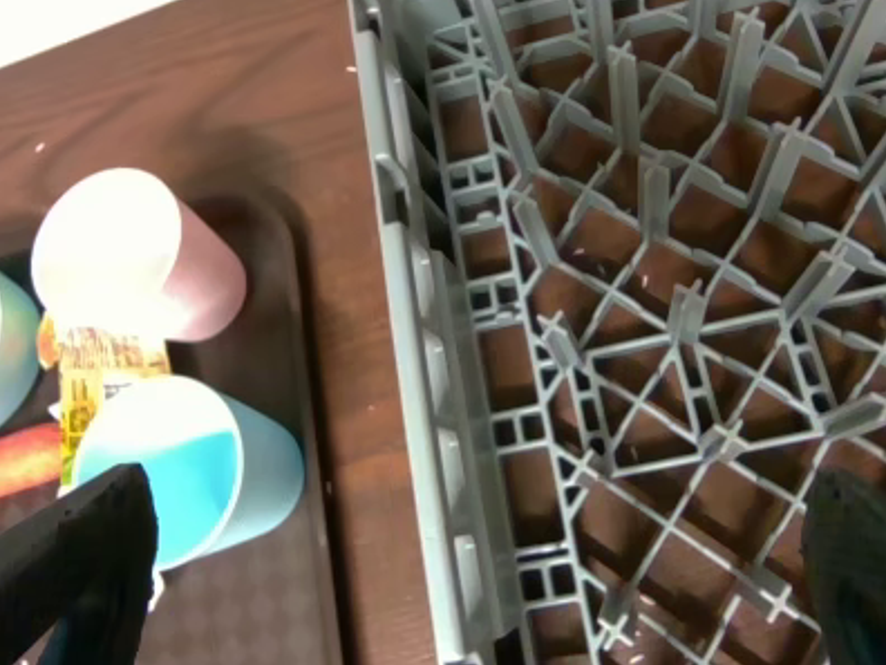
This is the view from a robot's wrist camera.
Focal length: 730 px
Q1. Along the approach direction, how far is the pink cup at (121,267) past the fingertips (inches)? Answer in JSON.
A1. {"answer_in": 10.3}

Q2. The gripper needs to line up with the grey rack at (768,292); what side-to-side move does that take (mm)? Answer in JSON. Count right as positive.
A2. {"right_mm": 126}

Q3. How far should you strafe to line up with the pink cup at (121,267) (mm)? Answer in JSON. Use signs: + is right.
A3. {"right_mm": -189}

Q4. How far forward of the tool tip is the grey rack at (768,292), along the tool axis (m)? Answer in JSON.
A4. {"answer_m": 0.224}

